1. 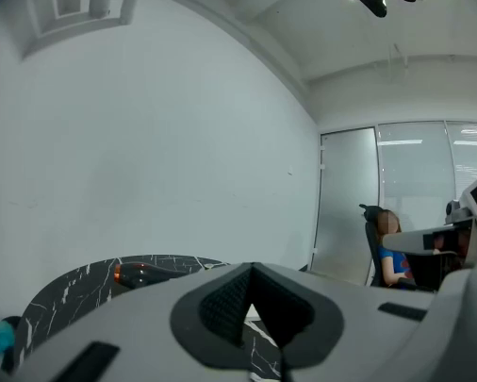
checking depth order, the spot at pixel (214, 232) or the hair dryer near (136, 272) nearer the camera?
hair dryer near (136, 272)
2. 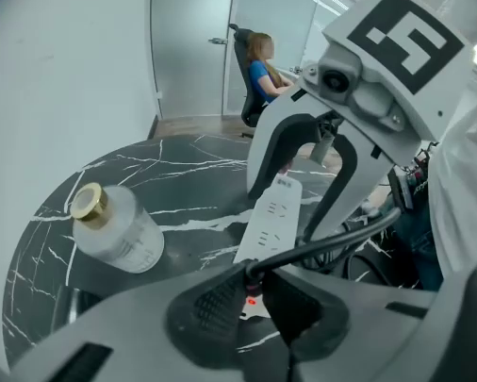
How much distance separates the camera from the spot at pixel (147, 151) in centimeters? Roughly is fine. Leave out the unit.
26
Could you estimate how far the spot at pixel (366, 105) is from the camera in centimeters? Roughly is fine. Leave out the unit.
6
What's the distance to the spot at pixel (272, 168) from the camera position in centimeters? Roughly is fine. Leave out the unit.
13
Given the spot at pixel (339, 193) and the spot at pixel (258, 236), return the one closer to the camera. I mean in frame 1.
spot at pixel (258, 236)
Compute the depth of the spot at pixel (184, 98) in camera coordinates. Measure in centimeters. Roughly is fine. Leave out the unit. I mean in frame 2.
161
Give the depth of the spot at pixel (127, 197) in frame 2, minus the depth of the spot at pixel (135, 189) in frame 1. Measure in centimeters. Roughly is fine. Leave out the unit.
-51
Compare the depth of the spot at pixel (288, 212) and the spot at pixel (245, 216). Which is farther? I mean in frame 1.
spot at pixel (288, 212)
